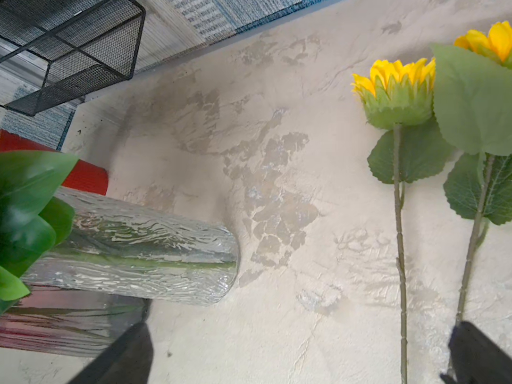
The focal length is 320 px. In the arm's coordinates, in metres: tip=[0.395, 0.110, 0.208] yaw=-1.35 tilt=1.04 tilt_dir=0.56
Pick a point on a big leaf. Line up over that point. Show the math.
Big leaf: at (483, 109)
Where the gripper would land: (425, 346)
Offset right in the image ≈ 0.077 m
Offset up in the image ≈ 0.148 m
Image right, in the arm's axes = (cos(yaw), sin(yaw)) = (cos(-1.35), sin(-1.35)) = (0.219, -0.976)
Image up, in the arm's axes = (-sin(yaw), cos(yaw)) = (0.976, 0.219)
Move = offset right × image right + offset up × image up = 0.077 × (0.219, -0.976) + 0.148 × (0.976, 0.219) = (0.161, -0.043) m
Target = tip + move = (0.395, 0.110) + (0.161, -0.043) = (0.556, 0.067) m
Length of the move = √(0.161² + (-0.043)²) = 0.167 m
Lined up before moving (within 0.02 m)? 0.167 ≥ 0.02, so no
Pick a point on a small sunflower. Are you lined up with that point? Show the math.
Small sunflower: at (396, 91)
Where the gripper would land: (425, 346)
Offset right in the image ≈ 0.019 m, ignoring height (the point only appears left of the landing spot because of the viewpoint)
Offset up in the image ≈ 0.175 m
Image right, in the arm's axes = (cos(yaw), sin(yaw)) = (cos(-1.35), sin(-1.35)) = (0.219, -0.976)
Image up, in the arm's axes = (-sin(yaw), cos(yaw)) = (0.976, 0.219)
Move = offset right × image right + offset up × image up = 0.019 × (0.219, -0.976) + 0.175 × (0.976, 0.219) = (0.175, 0.020) m
Target = tip + move = (0.395, 0.110) + (0.175, 0.020) = (0.570, 0.130) m
Length of the move = √(0.175² + 0.020²) = 0.176 m
Lined up (within 0.02 m)? 0.176 ≥ 0.02, so no
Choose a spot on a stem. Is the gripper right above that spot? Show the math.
Stem: at (490, 160)
Where the gripper would land: (425, 346)
Offset right in the image ≈ 0.074 m
Offset up in the image ≈ 0.121 m
Image right, in the arm's axes = (cos(yaw), sin(yaw)) = (cos(-1.35), sin(-1.35)) = (0.219, -0.976)
Image up, in the arm's axes = (-sin(yaw), cos(yaw)) = (0.976, 0.219)
Move = offset right × image right + offset up × image up = 0.074 × (0.219, -0.976) + 0.121 × (0.976, 0.219) = (0.134, -0.046) m
Target = tip + move = (0.395, 0.110) + (0.134, -0.046) = (0.529, 0.064) m
Length of the move = √(0.134² + (-0.046)²) = 0.142 m
Lined up (within 0.02 m)? 0.142 ≥ 0.02, so no
